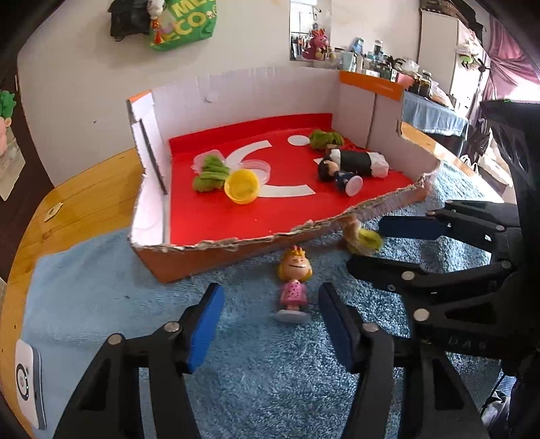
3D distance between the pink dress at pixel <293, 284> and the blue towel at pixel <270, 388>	0.065 m
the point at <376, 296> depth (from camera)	0.125 m
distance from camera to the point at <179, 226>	0.167 m
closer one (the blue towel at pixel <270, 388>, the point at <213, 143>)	the blue towel at pixel <270, 388>
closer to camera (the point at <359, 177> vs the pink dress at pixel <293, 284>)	the pink dress at pixel <293, 284>
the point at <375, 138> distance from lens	0.236 m
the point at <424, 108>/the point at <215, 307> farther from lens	the point at <424, 108>
